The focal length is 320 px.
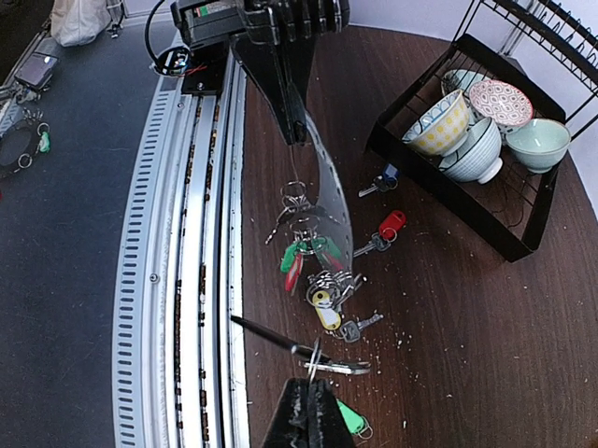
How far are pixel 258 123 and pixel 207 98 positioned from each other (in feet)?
0.33

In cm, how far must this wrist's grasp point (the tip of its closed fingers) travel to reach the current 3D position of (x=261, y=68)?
15.5

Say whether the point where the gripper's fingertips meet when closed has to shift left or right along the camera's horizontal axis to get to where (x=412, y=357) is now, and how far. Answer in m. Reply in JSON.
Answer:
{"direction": "right", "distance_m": 0.131}

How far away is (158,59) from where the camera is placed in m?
0.50

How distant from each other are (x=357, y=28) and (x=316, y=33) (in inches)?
24.82

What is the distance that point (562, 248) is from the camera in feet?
1.41

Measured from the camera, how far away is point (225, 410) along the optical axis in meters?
0.31

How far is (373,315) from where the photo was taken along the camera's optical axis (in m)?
0.36

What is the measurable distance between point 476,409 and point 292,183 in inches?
15.50

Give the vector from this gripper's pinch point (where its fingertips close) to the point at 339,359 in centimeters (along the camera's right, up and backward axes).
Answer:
(4.0, -10.4, -24.7)

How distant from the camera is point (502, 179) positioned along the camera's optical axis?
45.7 centimetres

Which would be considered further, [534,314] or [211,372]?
[534,314]

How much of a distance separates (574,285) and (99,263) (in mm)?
737

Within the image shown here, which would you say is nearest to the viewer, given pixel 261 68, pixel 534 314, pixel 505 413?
pixel 261 68

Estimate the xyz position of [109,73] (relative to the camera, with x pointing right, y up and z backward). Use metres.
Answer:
(-0.367, 0.282, -0.481)

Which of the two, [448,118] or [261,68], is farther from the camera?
[448,118]

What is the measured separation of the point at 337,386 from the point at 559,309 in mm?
383

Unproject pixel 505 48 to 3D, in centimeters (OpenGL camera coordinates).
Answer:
(57.2, 49.2, -68.0)

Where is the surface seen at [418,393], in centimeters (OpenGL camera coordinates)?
(13.9, -20.8, -32.8)

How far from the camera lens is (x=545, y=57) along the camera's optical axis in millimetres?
558

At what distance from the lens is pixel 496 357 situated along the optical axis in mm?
351

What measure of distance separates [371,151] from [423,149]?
8.3cm

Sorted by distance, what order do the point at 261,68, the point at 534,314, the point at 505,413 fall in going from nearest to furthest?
the point at 261,68
the point at 505,413
the point at 534,314

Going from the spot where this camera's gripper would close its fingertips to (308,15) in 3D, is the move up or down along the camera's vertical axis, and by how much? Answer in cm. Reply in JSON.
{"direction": "up", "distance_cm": 11.8}

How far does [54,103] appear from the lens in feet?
1.46

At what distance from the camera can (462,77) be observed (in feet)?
1.74
